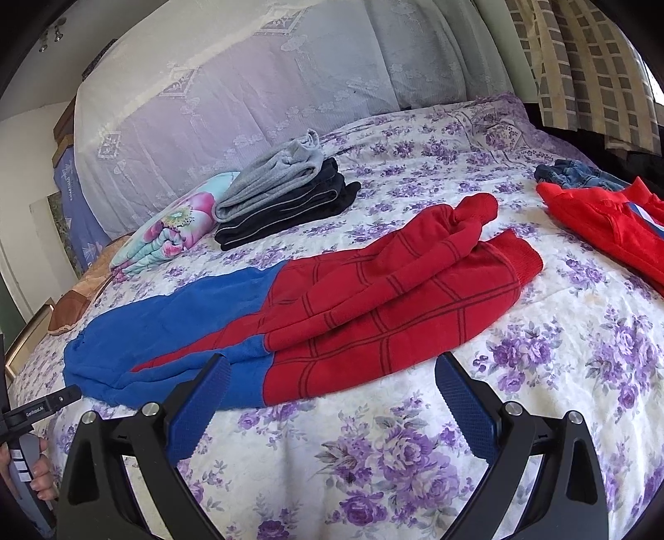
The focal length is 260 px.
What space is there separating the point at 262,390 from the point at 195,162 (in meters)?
0.99

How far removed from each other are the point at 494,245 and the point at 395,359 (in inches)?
5.20

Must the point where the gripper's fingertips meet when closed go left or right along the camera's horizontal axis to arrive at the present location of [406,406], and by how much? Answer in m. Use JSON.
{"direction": "right", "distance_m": 0.039}

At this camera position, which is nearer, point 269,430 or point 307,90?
point 269,430

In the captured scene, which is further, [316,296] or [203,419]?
[316,296]

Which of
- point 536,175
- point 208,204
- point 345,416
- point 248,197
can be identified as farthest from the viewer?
point 208,204

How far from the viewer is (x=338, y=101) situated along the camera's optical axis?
66.1 cm

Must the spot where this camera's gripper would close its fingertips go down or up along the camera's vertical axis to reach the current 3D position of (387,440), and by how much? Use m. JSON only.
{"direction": "down", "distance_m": 0.045}

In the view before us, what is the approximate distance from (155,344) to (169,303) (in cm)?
7.5

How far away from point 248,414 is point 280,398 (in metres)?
0.03

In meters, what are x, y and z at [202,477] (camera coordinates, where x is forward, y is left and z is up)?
(0.108, 0.081, -0.119)

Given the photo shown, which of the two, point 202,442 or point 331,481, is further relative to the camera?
point 202,442

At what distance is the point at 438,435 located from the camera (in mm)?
106

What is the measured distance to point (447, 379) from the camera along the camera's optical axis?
9.6 centimetres

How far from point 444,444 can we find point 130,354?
13.08 inches

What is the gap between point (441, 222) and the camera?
20.3 centimetres

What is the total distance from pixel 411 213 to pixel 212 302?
0.29 metres

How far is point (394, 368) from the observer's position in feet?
0.47

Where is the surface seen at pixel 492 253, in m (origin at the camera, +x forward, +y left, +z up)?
(0.161, -0.116, 0.022)

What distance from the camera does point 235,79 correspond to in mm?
644

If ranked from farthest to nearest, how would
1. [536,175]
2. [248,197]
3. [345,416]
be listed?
[248,197] > [536,175] > [345,416]

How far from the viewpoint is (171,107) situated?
26.36 inches

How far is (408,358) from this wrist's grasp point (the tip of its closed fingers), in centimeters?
4.6

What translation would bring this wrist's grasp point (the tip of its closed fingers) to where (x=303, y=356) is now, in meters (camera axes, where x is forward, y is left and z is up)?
(0.043, 0.022, -0.014)

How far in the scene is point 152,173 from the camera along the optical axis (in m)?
0.81

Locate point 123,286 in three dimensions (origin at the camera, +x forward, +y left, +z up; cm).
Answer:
(55.8, 61.3, -0.9)

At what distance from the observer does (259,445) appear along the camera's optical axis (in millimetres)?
125
